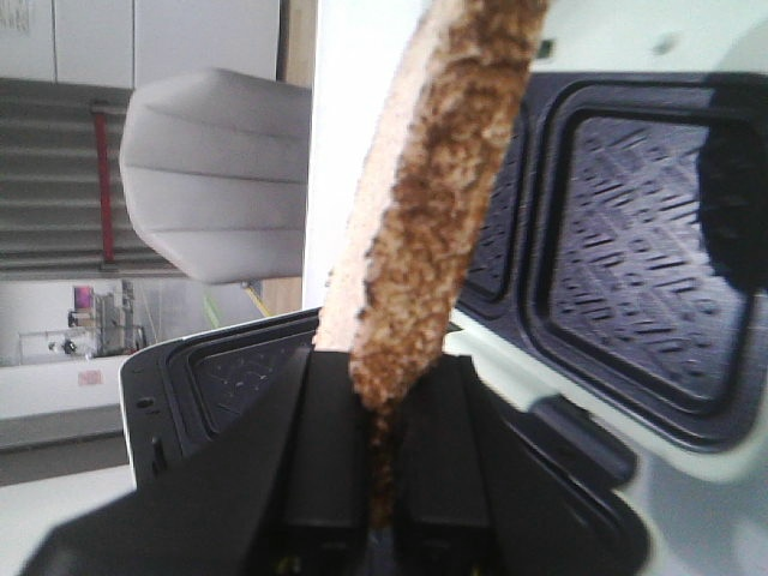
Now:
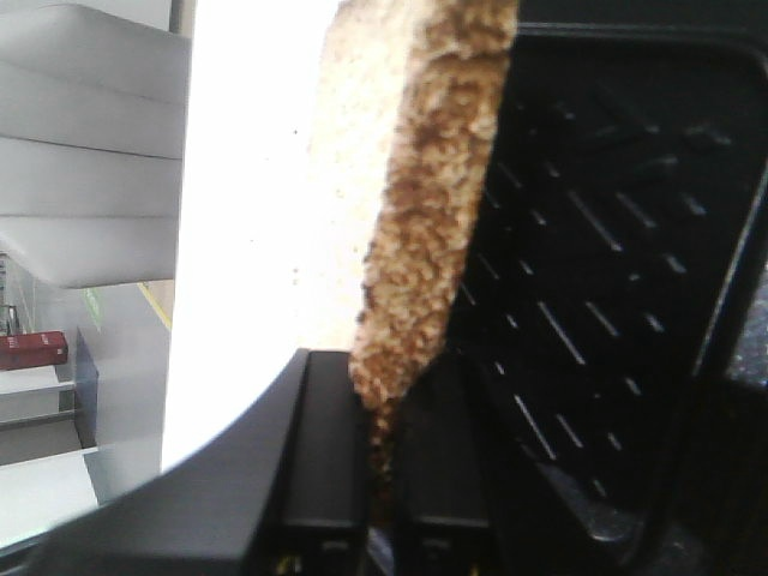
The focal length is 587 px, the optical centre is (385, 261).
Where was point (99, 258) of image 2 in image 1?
[236, 262]
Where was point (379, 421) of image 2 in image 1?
moved
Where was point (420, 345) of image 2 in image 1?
moved
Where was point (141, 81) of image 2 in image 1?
[266, 121]
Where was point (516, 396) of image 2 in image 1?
hidden
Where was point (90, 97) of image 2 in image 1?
[229, 137]
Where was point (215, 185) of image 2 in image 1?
[333, 190]
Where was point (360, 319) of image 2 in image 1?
moved
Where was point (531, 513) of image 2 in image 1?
on the gripper
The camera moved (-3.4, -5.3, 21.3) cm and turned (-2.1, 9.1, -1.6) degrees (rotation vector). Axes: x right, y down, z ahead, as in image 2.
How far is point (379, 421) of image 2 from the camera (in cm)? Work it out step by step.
In image 1: it moved, so can't triangulate
Depth by eye ~ 10.0 cm
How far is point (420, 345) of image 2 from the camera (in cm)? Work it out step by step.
In image 1: it moved, so can't triangulate
Depth by eye ~ 9.9 cm
